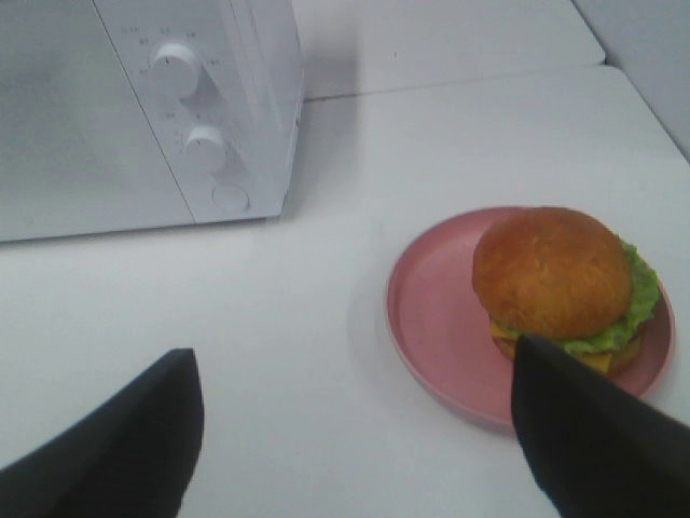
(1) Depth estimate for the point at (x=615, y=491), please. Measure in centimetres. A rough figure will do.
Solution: 8 cm
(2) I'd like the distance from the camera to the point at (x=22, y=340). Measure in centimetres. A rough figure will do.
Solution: 49 cm
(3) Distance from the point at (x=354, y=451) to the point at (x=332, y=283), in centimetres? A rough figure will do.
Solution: 16 cm
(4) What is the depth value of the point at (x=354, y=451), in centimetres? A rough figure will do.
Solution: 38 cm
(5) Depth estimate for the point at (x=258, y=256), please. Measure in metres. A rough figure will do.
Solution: 0.53 m
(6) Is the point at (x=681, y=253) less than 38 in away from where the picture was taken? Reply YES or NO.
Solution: YES
